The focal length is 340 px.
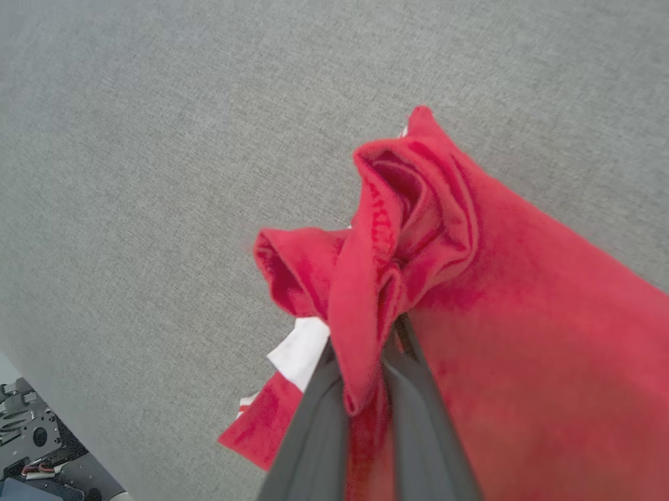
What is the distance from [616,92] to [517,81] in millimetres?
48

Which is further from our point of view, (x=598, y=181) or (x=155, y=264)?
(x=155, y=264)

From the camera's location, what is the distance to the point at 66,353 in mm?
225

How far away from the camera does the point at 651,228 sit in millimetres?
138

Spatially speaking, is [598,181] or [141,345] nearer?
[598,181]

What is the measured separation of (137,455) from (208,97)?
214mm

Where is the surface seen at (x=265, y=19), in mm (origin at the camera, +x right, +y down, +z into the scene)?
(-43, -144, 213)

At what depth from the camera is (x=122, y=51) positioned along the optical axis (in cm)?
23.9

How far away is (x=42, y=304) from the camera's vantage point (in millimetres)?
235

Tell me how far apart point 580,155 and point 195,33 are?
0.785 ft

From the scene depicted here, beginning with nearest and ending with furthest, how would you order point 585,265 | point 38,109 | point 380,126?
point 585,265 → point 380,126 → point 38,109

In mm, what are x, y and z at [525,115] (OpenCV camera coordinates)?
(95, -67, 161)

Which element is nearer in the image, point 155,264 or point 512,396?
point 512,396

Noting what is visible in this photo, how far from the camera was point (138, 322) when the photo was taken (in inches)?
8.00

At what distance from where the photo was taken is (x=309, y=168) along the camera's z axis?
182mm

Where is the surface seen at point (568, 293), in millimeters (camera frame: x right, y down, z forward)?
(96, 18, 132)

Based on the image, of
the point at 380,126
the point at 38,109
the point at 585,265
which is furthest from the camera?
the point at 38,109

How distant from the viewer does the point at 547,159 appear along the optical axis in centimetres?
15.4

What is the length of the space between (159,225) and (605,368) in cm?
23.0

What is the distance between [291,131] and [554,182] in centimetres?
13.6

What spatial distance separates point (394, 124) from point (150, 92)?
6.26 inches

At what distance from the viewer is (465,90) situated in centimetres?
17.1

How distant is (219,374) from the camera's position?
18.4 centimetres
